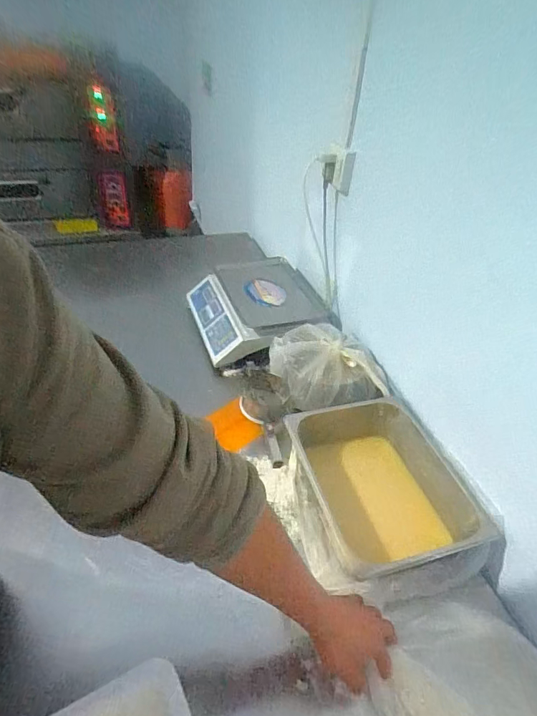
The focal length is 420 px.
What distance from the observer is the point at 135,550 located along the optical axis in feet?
2.446

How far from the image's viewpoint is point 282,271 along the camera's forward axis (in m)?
1.330

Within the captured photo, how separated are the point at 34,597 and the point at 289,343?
2.239ft

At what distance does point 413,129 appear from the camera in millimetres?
788

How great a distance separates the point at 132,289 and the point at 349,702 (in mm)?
1259

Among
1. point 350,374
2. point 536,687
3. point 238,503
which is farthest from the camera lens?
point 350,374

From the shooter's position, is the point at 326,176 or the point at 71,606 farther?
the point at 326,176

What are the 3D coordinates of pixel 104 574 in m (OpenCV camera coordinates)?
(-0.287, 0.378, 0.739)

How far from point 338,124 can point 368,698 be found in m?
0.967

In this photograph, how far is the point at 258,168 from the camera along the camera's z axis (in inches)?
48.72

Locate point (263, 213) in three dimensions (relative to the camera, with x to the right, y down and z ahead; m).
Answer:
(-0.018, -0.491, 1.431)

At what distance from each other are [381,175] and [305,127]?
0.205 m

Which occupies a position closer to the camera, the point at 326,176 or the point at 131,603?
the point at 131,603

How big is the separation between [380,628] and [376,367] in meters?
0.541

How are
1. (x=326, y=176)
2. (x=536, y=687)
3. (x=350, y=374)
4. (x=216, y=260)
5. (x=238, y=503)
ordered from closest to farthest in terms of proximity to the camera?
(x=238, y=503) < (x=536, y=687) < (x=350, y=374) < (x=326, y=176) < (x=216, y=260)

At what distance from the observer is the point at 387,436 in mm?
933

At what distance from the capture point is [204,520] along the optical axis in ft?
1.258

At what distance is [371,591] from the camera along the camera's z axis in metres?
0.681

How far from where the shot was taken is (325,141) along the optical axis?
0.933 metres

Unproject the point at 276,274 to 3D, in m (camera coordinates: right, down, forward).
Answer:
(0.024, -0.262, 1.327)

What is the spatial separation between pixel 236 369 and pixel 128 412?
806 millimetres

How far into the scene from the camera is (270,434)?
0.940 m

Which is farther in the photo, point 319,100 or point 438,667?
point 319,100
